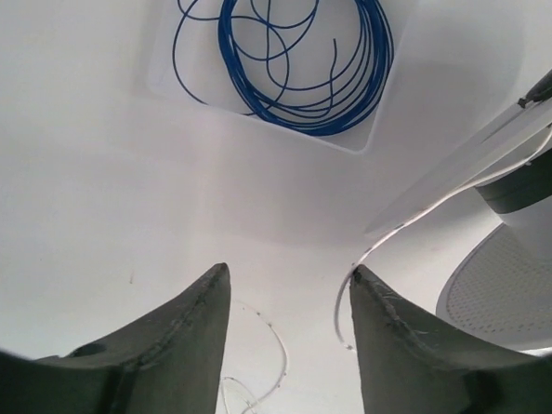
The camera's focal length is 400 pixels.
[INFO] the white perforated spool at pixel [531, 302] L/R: right
